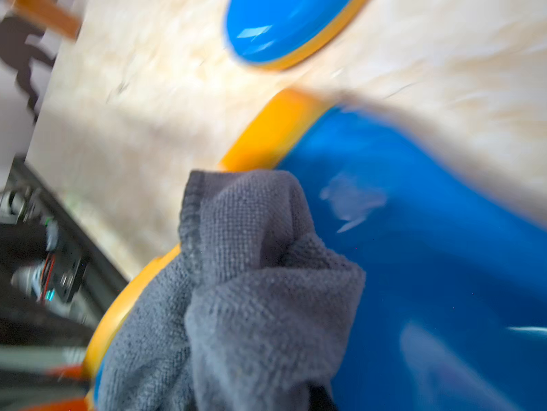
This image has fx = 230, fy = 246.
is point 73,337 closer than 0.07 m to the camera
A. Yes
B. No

B

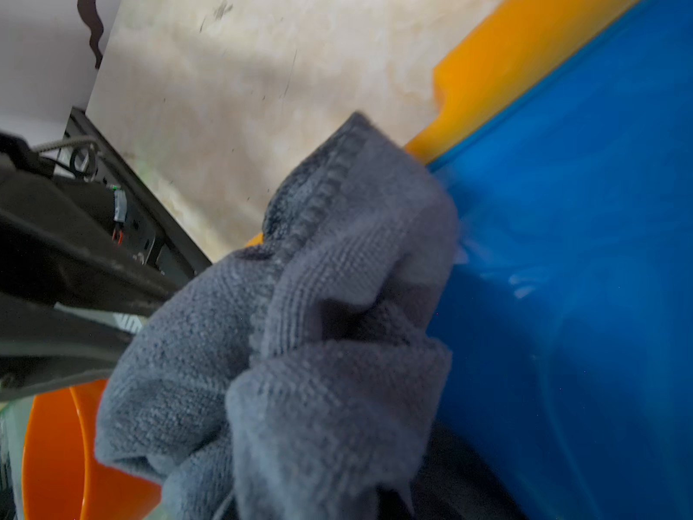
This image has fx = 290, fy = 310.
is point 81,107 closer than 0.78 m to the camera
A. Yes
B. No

A

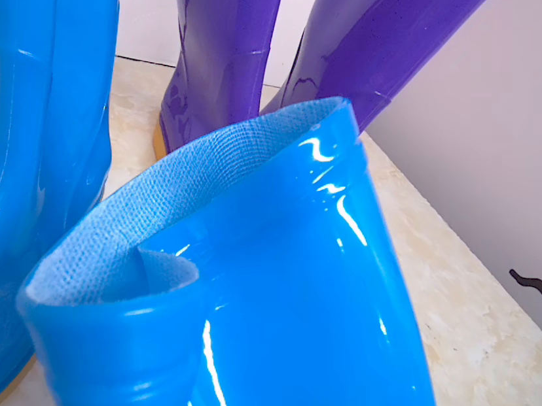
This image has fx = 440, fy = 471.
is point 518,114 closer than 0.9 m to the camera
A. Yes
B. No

A

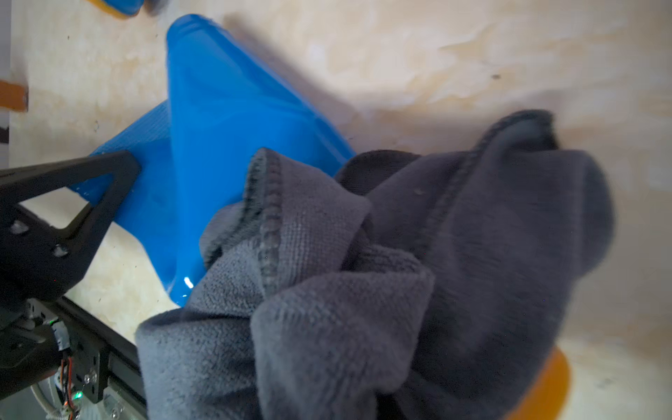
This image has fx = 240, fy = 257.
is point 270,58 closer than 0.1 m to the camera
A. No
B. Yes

A

